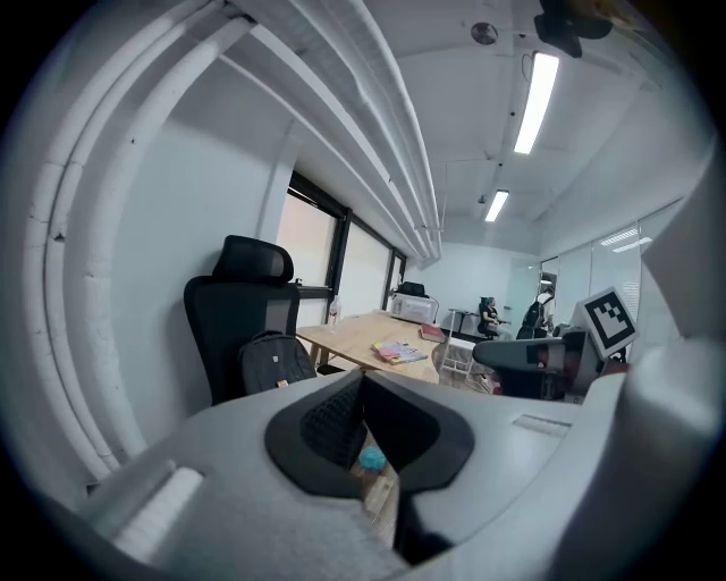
Query: The spot at pixel (456,190) is how far from the camera? Reply in plain English.
Result: From the lens, the spot at pixel (456,190) is about 3.10 m away.
Query: The spot at pixel (513,268) is how far from the camera? Reply in plain English.
Result: From the lens, the spot at pixel (513,268) is about 3.65 m away.
Query: The bag at (277,361) is how far from the camera? Reply in plain English.
Result: From the lens, the bag at (277,361) is about 0.63 m away.
Query: The spot at pixel (237,161) is how far from the camera? Reply in plain English.
Result: From the lens, the spot at pixel (237,161) is about 0.53 m away.
